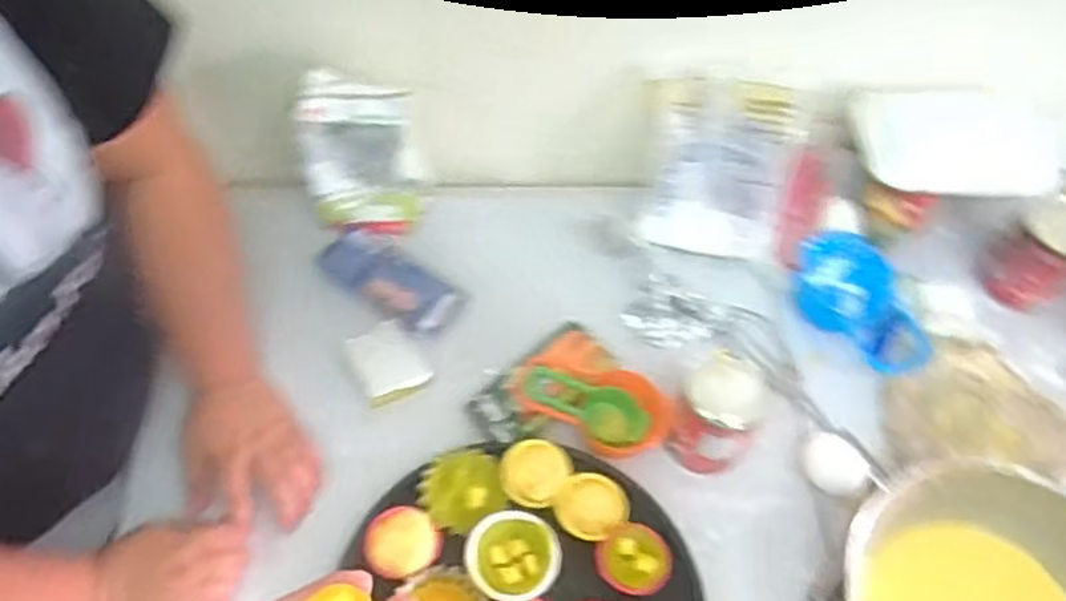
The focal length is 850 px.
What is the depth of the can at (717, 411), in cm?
73.5
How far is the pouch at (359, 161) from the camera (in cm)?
79.3
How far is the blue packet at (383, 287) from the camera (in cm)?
81.9
